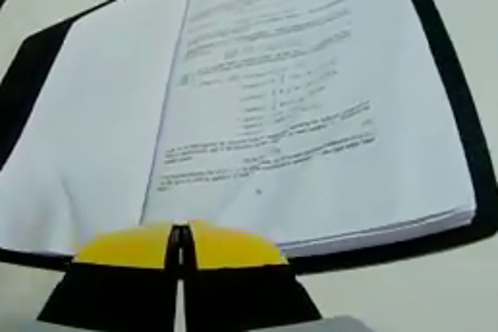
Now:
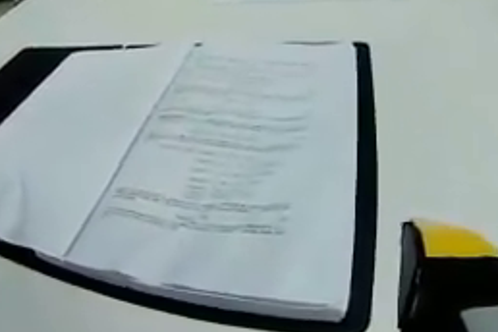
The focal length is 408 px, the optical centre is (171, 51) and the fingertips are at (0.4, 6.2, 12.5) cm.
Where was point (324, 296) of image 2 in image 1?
[447, 201]
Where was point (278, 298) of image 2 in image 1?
[396, 220]
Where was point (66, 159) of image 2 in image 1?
[101, 139]
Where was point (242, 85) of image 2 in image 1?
out of view
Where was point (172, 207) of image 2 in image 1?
[236, 151]
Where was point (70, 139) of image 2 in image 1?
[99, 116]
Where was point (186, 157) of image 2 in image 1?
[231, 88]
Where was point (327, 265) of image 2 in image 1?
[437, 160]
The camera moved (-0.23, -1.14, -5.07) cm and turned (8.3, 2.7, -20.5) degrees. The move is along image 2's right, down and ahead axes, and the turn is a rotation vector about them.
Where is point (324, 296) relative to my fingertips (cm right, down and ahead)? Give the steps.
Same point in image 1: (447, 201)
Lens distortion: large, but it has little effect on this depth
With the camera's turn undone = (447, 201) rotated by (-8.3, -2.7, 20.5) degrees = (358, 358)
Parallax in y = 358 - 296 = 62 px
Pixels from centre = 358 - 51 = 307 px
Depth = (focal length · move down - pixels from centre · move ahead) / parallax = (408 · (-1.14) - 307 · (-5.07)) / 62 = (-465.12 - (-1556.49)) / 62 = 1091.37 / 62 = 17.6 cm
Right of the camera ≈ 8.1 cm
Down from the camera ≈ 12.9 cm
From the fingertips = (right, down, depth) - fingertips = (8.1, 12.9, 17.6) - (0.4, 6.2, 12.5) = (7.7, 6.7, 5.1) cm
Between the fingers? no
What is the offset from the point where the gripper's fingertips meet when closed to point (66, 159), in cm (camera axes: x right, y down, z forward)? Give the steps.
Same point in image 1: (101, 139)
Lens distortion: too large to triangulate
Depth by eye ≈ 34.7 cm
Right of the camera ≈ -9.4 cm
Down from the camera ≈ 9.6 cm
From the fingertips = (right, down, depth) - fingertips = (-9.4, 9.6, 34.7) - (0.4, 6.2, 12.5) = (-9.8, 3.4, 22.2) cm
Between the fingers? no
